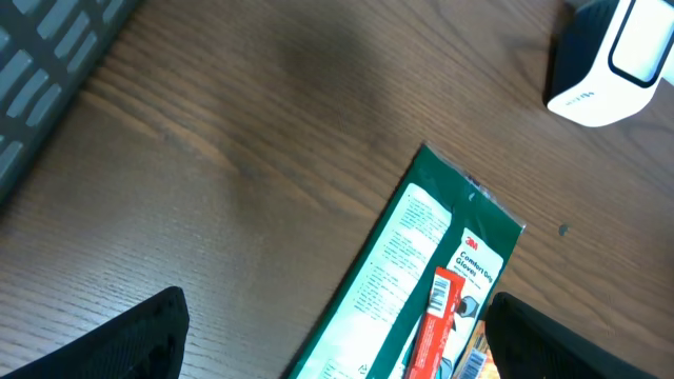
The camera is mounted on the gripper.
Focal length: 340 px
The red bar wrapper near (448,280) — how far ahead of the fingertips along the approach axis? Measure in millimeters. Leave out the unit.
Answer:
166
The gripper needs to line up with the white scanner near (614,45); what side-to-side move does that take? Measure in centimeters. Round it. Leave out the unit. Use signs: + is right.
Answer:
+27
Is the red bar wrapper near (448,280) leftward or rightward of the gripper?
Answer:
right
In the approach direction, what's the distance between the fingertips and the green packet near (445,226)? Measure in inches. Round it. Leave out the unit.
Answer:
8
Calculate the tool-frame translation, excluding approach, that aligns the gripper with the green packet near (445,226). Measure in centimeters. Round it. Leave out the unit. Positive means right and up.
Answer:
[+10, -9]
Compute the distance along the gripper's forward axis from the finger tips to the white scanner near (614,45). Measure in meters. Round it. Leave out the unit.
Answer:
0.29
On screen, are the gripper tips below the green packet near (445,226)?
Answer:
yes
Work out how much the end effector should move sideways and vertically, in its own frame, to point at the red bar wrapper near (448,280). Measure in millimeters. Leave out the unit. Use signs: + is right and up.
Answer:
[+97, -133]
